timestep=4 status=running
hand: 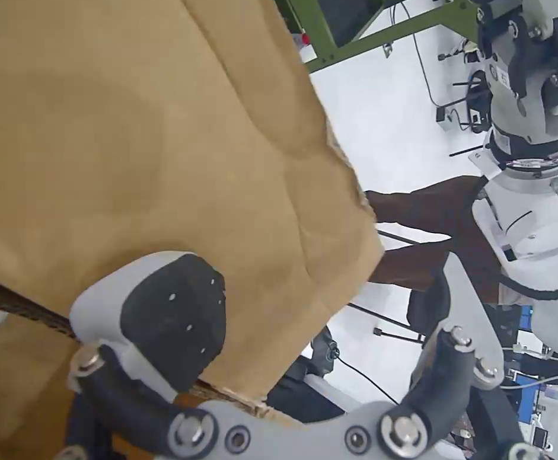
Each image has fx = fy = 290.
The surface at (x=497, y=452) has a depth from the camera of 2.4 in.
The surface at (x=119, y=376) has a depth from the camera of 2.6 in.
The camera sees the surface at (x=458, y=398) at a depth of 2.5 in.
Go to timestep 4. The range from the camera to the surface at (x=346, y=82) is 59.7 in.
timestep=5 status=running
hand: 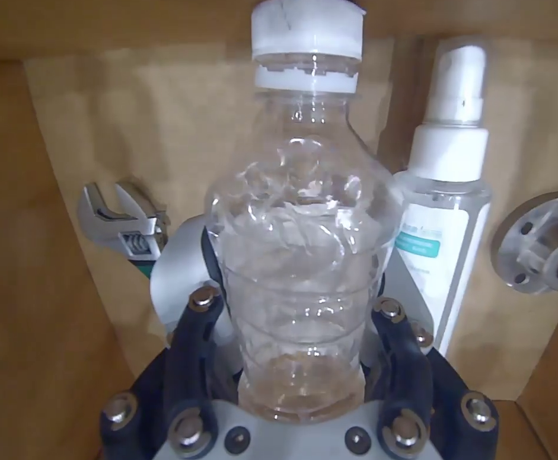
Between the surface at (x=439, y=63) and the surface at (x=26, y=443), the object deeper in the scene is the surface at (x=26, y=443).
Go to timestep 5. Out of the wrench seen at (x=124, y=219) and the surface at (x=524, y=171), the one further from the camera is the wrench seen at (x=124, y=219).
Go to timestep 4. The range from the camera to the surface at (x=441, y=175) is 93.5 in.
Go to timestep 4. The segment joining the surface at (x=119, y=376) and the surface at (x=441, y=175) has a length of 109.3 in.
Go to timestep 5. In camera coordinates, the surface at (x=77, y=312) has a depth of 8.3 in.
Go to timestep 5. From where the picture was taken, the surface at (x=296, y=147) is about 3.3 in away.
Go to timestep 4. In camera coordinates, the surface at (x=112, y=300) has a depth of 3.2 in.
